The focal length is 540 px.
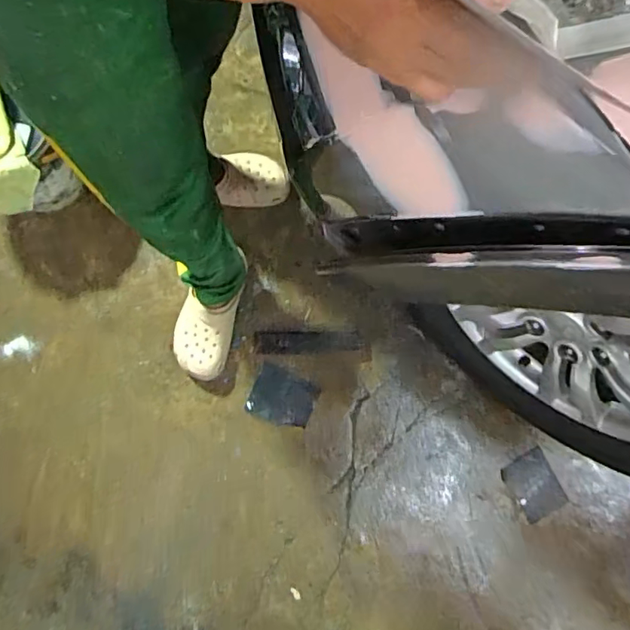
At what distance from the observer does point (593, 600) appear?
1235mm

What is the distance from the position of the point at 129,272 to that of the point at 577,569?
1224 mm

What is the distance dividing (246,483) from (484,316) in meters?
0.609

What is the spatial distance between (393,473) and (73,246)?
0.872 meters

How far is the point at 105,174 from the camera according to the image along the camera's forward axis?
63.3cm

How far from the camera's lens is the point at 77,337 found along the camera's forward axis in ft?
3.819

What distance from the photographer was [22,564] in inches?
45.16

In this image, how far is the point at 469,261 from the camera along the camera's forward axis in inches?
17.90

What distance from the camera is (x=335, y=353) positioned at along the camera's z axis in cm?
121.0

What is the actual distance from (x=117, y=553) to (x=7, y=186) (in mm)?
763

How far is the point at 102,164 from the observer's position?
618mm

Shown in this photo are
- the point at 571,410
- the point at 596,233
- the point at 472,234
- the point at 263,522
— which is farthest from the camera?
the point at 263,522

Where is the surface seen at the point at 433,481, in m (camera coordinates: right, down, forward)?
(0.268, 0.376, 1.212)

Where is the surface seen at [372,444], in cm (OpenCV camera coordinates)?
(12.8, 28.8, 119.7)

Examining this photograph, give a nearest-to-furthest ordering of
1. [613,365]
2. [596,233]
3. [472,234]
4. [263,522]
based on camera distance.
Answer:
[596,233] → [472,234] → [613,365] → [263,522]

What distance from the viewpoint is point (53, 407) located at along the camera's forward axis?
1.139 metres

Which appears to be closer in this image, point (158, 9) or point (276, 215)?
point (158, 9)

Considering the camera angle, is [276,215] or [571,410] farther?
[276,215]

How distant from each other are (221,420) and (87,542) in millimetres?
371

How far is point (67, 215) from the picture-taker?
1.203 metres

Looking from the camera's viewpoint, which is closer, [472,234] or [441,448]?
[472,234]

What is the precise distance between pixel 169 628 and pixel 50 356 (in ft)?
2.035

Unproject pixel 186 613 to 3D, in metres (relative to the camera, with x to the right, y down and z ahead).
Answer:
(-0.265, 0.617, 1.109)
